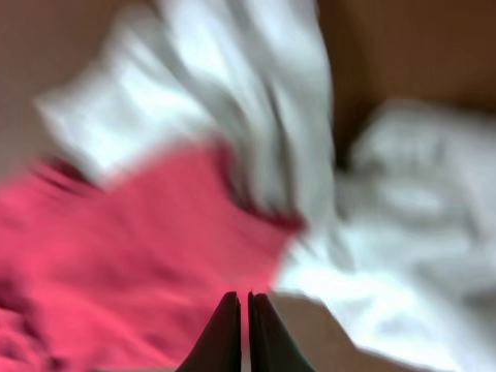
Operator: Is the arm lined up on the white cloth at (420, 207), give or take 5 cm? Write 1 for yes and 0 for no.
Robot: 0
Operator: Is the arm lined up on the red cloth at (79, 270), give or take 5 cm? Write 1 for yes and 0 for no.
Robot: 0
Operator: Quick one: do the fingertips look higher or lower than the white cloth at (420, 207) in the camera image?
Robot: lower
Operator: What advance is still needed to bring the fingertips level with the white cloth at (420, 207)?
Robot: ~6.9 cm
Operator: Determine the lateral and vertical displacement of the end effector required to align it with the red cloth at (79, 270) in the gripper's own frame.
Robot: left by 11.1 cm, then down by 6.8 cm
